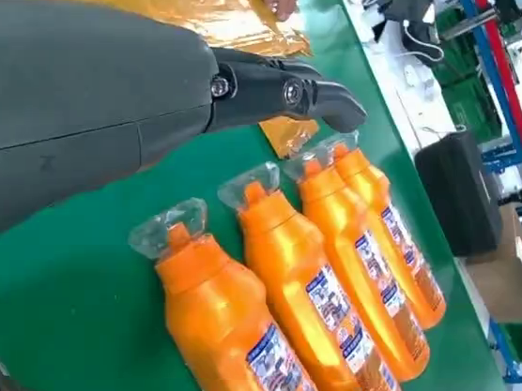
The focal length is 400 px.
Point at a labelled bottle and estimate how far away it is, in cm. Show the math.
Pixel: (335, 210)
Opposite edges: (305, 153), (421, 372)
Apparent span = sqrt((421 - 305)^2 + (372 - 153)^2) = 248 px
True span: about 28.7 cm
Depth = focal length * true span / apparent span = 400 * 28.7 / 248 = 46.3 cm
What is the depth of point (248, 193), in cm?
36.0
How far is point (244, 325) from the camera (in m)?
0.280
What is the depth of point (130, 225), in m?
0.305
